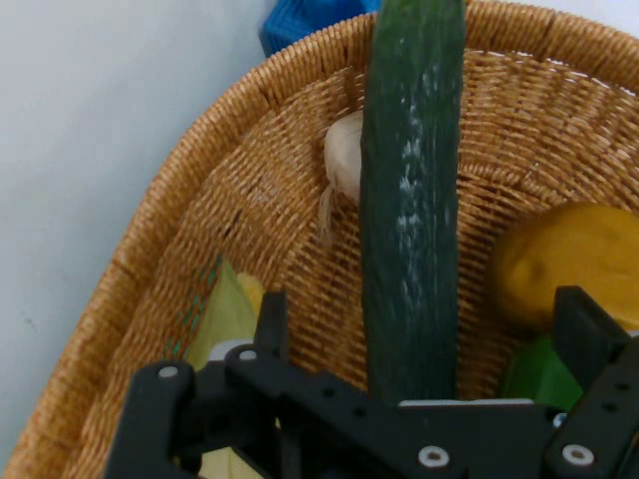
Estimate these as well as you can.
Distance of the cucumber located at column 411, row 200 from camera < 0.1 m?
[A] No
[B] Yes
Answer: [A] No
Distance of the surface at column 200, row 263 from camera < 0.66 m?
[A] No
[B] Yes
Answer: [B] Yes
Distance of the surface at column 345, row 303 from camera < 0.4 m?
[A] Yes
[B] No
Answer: [A] Yes
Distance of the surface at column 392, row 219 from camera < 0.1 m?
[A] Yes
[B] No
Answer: [B] No
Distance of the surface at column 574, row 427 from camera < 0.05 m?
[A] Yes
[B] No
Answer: [B] No
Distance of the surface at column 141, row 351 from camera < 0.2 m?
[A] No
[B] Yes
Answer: [A] No
